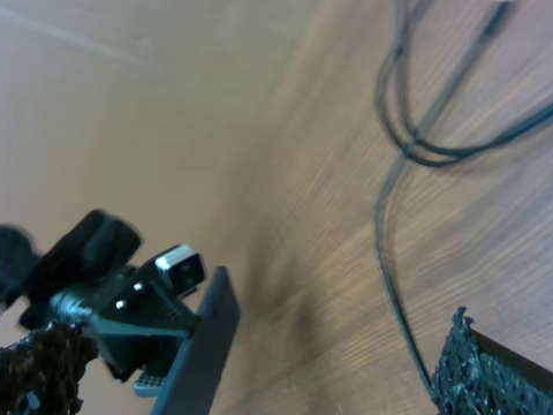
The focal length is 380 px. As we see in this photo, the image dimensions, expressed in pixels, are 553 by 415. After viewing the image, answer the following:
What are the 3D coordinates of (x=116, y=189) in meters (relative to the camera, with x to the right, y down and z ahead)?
(-0.351, -0.039, 0.811)

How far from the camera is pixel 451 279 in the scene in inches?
9.96

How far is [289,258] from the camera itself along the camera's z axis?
1.483 ft

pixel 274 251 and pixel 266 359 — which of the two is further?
pixel 274 251

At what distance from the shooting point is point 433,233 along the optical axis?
273 mm

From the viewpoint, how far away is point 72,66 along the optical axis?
0.595 meters

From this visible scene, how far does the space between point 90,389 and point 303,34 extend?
946 mm

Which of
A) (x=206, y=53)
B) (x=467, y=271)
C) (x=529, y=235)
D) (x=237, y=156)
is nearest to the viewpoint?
(x=529, y=235)

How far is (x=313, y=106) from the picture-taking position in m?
0.482

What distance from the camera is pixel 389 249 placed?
308 mm

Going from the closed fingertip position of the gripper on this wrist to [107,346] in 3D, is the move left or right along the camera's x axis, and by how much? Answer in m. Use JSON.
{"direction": "left", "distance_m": 0.140}

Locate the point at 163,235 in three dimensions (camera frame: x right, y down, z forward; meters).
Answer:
(-0.290, 0.072, 0.950)

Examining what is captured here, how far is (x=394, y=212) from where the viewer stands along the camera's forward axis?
0.313 metres

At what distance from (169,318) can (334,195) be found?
20.4 centimetres

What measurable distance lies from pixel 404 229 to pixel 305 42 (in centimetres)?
36.7

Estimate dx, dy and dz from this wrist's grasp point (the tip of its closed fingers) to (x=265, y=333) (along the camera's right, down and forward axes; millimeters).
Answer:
(-11, 123, 371)

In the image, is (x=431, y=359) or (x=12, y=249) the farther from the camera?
(x=12, y=249)

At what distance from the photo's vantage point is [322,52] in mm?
495

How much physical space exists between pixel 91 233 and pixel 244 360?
26.0cm

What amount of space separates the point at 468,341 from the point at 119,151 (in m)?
0.753

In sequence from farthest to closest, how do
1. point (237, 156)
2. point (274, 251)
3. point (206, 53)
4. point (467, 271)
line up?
1. point (237, 156)
2. point (206, 53)
3. point (274, 251)
4. point (467, 271)

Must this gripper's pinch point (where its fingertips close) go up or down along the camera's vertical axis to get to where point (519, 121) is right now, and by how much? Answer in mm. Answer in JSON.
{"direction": "up", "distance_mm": 87}

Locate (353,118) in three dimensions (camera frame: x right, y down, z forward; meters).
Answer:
(0.081, -0.094, 0.397)

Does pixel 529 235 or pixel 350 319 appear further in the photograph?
pixel 350 319

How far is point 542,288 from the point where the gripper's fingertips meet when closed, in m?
0.182

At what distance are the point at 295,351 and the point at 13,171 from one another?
2.295 ft

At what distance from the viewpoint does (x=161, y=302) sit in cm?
31.1
